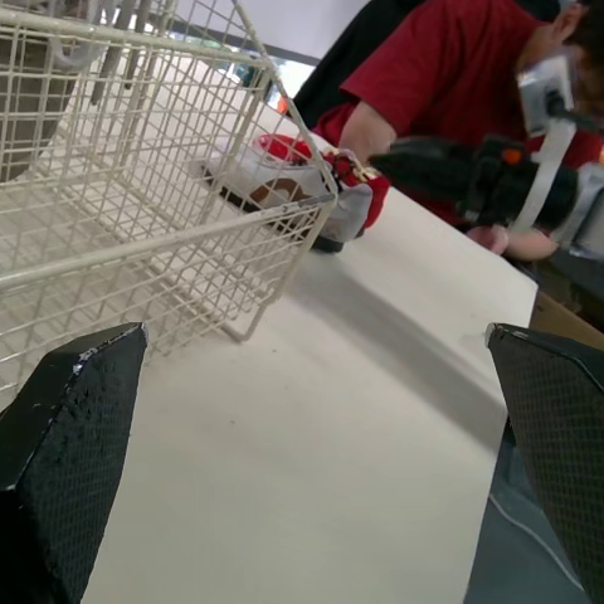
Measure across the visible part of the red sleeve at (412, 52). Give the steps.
Actual span ~ 13.0 cm
Edges: (392, 35), (447, 83)
Span in the image = sqrt((447 - 392)**2 + (83 - 35)**2) = 73 px
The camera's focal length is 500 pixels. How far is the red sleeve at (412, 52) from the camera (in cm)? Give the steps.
Distance = focal length * actual span / span in the image = 500 * 13.0 / 73 = 89.0 cm
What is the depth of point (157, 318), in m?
0.28
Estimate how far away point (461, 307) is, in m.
0.49
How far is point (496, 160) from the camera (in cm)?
33.9
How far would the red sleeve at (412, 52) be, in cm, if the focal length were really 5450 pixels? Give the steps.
Distance = focal length * actual span / span in the image = 5450 * 13.0 / 73 = 970.5 cm
